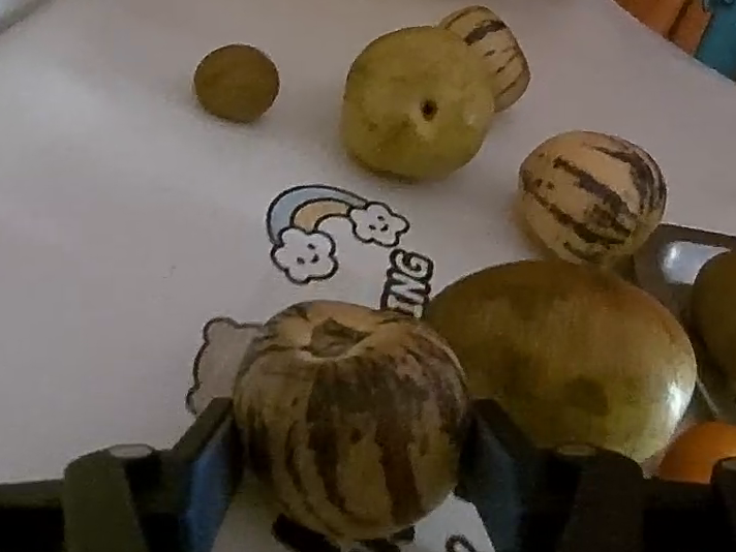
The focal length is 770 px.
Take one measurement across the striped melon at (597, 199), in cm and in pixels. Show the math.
Physical span ≈ 5.2 cm
Endpoints: (520, 183), (663, 213)
Span in the image = √((663 - 520)² + (213 - 183)²) = 146 px
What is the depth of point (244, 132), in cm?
26.5
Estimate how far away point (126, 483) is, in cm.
9.3
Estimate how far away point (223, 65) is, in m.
0.259
